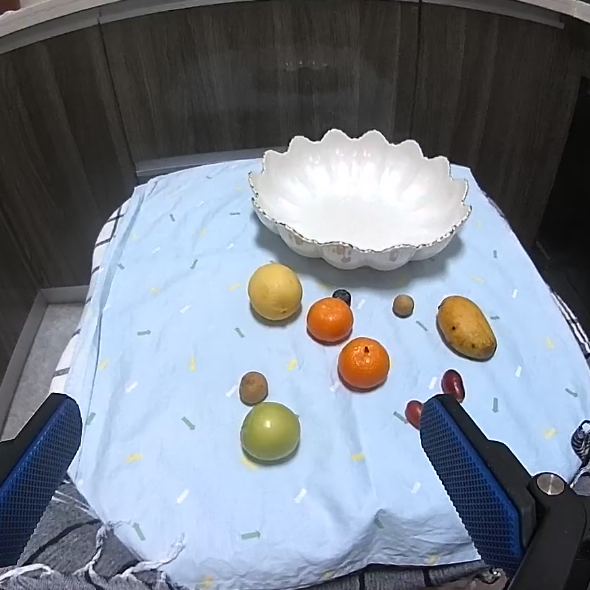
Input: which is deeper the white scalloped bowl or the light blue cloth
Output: The white scalloped bowl, by depth.
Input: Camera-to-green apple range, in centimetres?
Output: It's about 30 centimeters away.
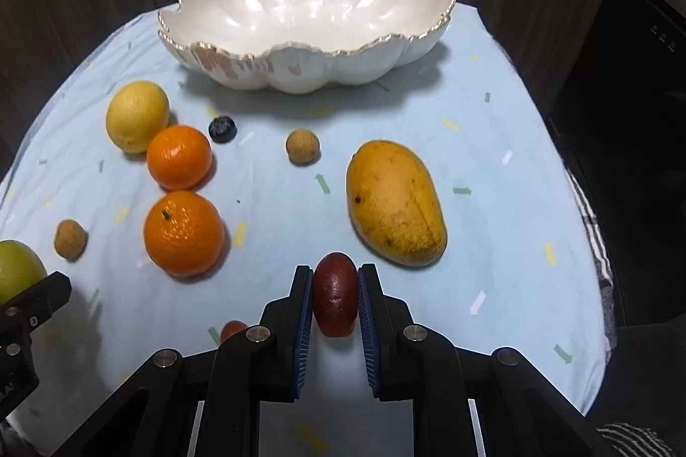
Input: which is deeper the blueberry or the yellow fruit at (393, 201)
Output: The blueberry, by depth.
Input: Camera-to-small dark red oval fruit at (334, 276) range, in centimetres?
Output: It's about 11 centimeters away.
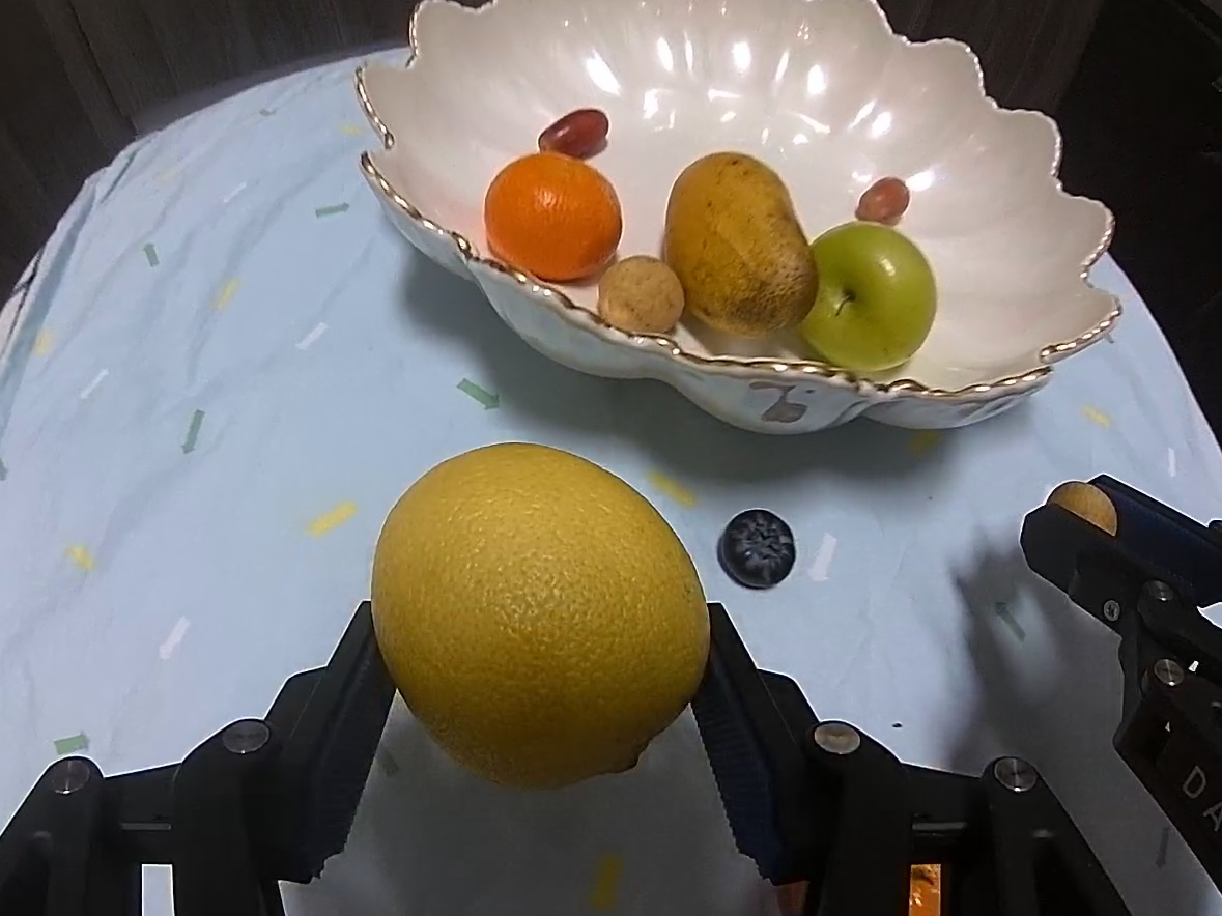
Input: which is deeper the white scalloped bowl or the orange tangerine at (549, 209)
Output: The white scalloped bowl, by depth.
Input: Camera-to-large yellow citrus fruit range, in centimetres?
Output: It's about 9 centimeters away.
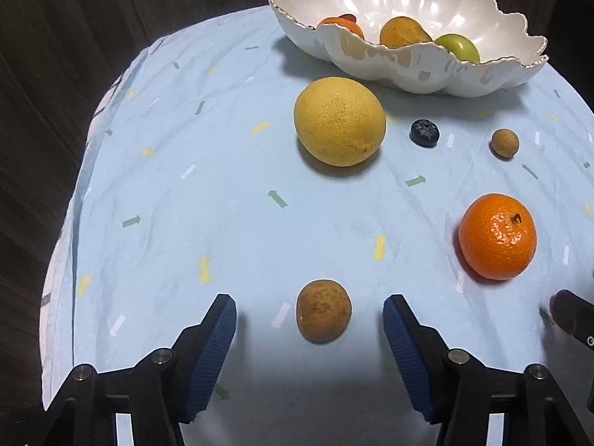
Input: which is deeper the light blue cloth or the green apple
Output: The green apple, by depth.
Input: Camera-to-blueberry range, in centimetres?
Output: It's about 19 centimeters away.
